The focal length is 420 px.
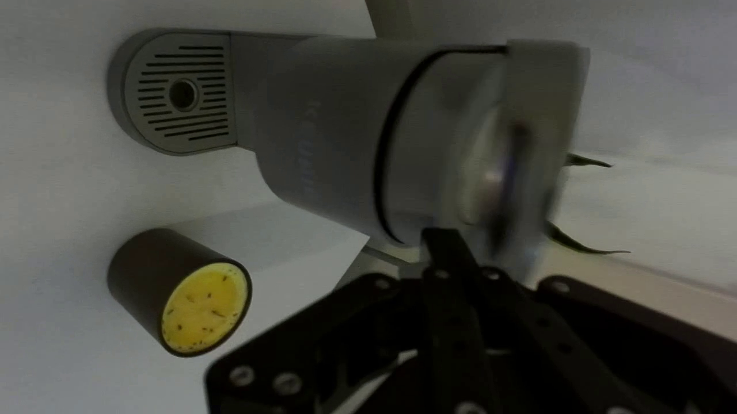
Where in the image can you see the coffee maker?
[334, 127]

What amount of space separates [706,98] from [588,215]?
1.237 ft

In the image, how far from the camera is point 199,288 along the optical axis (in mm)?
357

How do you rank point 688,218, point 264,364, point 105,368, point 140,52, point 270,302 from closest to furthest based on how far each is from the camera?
point 264,364, point 140,52, point 105,368, point 270,302, point 688,218

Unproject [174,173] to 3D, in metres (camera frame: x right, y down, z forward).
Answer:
(-0.189, -0.034, 0.411)

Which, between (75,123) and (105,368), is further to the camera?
(105,368)

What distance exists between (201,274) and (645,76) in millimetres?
686

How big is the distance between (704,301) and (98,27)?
1.159 meters

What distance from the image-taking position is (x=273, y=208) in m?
0.527

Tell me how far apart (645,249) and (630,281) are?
9.8cm

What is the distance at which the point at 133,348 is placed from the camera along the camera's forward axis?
0.431 meters

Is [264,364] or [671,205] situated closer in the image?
[264,364]

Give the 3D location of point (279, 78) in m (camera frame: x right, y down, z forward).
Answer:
(-0.056, -0.081, 0.264)

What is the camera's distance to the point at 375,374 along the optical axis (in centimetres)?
11.8

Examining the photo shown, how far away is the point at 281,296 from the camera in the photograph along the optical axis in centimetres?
58.4

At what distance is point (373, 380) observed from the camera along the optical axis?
0.380ft

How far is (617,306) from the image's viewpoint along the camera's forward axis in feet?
0.365

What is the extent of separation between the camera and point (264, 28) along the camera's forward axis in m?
0.442
